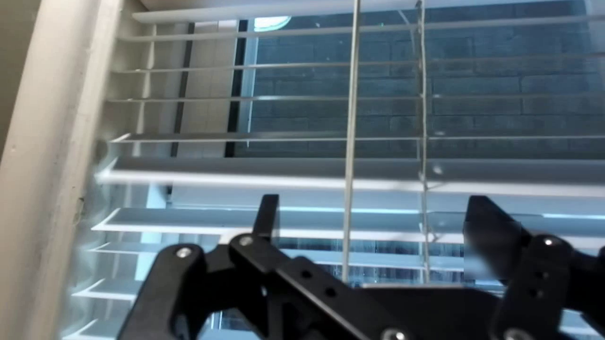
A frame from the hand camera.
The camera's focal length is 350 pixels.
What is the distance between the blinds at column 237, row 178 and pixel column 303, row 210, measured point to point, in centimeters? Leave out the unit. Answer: 5
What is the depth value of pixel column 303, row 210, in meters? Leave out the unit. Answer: 0.22
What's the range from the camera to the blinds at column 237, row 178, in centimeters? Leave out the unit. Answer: 23
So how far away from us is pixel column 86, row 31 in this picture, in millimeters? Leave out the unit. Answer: 209
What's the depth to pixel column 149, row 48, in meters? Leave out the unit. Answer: 0.23
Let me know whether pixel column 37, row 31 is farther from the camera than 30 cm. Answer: No
